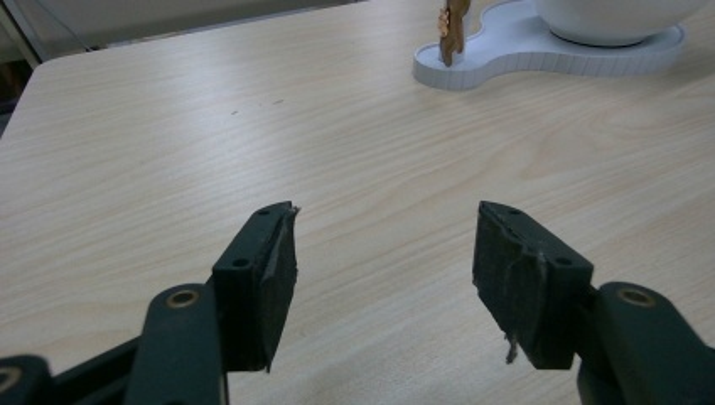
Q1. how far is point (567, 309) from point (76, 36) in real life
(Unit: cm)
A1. approximately 157.2 cm

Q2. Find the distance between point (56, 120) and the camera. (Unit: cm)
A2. approximately 26.3 cm

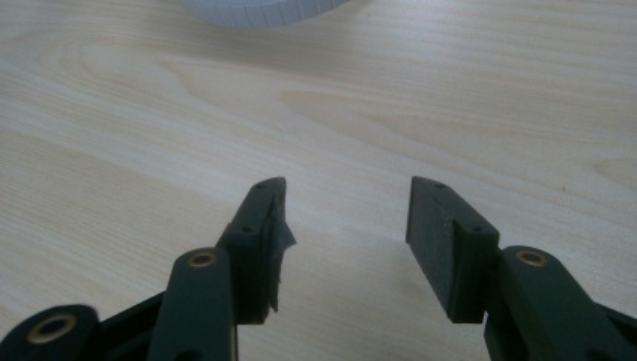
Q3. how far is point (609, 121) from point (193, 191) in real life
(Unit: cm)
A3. approximately 18.6 cm

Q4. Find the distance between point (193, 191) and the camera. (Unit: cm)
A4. approximately 15.7 cm

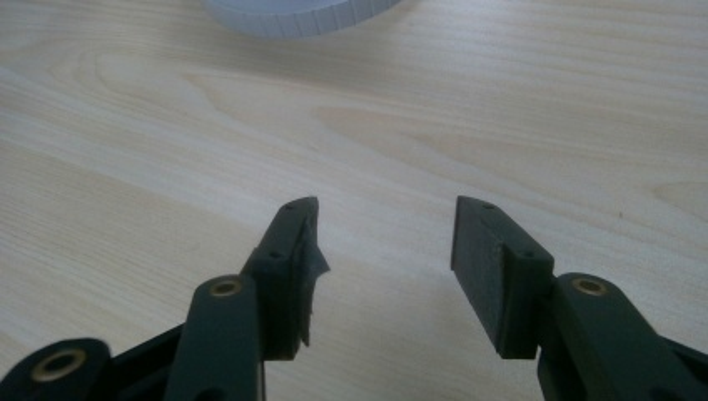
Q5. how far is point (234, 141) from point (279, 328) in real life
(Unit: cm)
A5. approximately 12.6 cm

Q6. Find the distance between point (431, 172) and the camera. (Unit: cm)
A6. approximately 15.4 cm

